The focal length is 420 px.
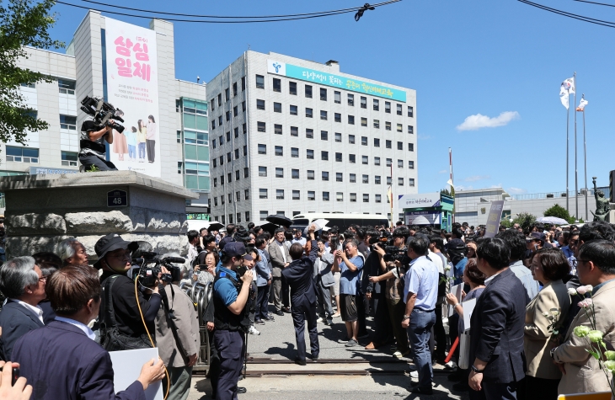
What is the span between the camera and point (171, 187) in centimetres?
656

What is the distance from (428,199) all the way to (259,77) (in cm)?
2659

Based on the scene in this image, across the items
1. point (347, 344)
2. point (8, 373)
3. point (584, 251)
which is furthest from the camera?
point (347, 344)

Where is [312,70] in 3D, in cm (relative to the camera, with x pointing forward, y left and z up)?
(5300, -59, 1644)

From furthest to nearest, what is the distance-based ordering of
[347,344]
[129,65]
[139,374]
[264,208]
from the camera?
[264,208] > [129,65] > [347,344] > [139,374]

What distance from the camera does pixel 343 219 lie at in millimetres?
33594

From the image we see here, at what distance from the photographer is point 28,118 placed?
879 cm

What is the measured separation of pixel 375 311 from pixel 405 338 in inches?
35.3

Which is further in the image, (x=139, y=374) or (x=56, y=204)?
(x=56, y=204)

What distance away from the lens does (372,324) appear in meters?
8.52

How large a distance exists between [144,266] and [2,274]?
3.31 ft

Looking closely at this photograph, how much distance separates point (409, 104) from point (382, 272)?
2309 inches

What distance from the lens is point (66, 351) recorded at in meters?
1.97

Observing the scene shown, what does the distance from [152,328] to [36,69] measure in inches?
1802

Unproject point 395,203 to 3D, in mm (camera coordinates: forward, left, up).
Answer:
(60625, -12764, -489)

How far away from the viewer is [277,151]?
49844mm

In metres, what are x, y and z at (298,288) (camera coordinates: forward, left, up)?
(6.78, 0.14, -1.43)

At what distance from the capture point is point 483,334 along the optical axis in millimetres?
3434

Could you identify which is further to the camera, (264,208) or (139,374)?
(264,208)

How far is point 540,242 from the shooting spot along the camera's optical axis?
9945 millimetres

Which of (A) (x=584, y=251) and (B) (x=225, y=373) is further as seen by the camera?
(B) (x=225, y=373)

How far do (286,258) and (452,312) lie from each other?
20.2 feet

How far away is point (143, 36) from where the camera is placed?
32.8m
